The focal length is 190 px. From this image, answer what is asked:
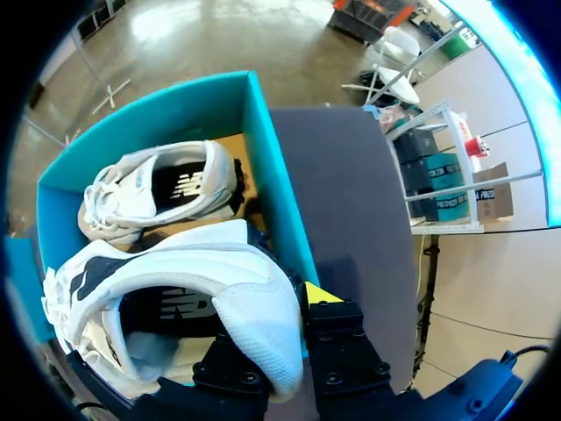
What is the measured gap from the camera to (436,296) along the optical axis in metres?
1.322

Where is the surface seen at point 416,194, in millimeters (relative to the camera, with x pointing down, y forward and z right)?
(-158, 1131, 913)

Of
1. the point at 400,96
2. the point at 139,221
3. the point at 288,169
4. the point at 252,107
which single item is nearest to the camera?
the point at 139,221

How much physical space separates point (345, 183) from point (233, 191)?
20.9cm

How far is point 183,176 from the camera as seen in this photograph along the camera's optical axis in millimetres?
206

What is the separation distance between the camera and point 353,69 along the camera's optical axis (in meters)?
1.399

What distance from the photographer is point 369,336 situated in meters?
0.328

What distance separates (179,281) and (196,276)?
0.44 inches

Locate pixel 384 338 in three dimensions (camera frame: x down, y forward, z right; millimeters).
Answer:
(302, 340, 226)

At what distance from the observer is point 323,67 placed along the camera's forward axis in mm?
1285

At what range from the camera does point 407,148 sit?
3.658ft

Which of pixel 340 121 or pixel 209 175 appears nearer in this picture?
pixel 209 175

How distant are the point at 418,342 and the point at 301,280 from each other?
7.791 ft

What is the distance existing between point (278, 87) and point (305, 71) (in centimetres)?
35.8

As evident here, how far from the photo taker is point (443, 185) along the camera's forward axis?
2.995 feet

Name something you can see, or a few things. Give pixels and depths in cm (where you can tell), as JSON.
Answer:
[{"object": "white mesh sneaker", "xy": [176, 290]}, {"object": "teal cardboard shoebox", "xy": [276, 184], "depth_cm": 16.1}]

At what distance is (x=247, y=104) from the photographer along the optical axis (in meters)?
0.180

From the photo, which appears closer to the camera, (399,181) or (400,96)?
(399,181)
